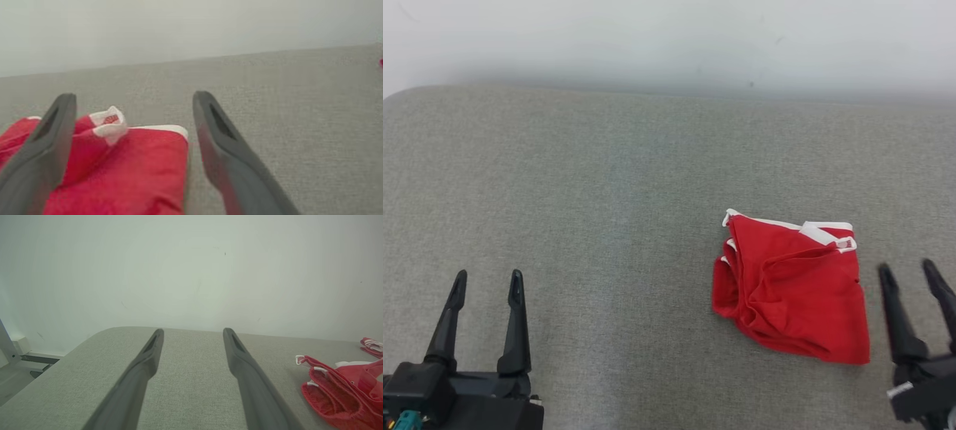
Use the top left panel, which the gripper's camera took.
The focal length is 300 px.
distance camera the garment at pixel x=114, y=208
[cm] No need to be exact. -> 19 cm
What's the depth to the spot at pixel x=278, y=21? [cm] No need to be exact. -> 52 cm
what is distance of the spot at pixel x=265, y=23 to the camera
[cm] No need to be exact. -> 53 cm
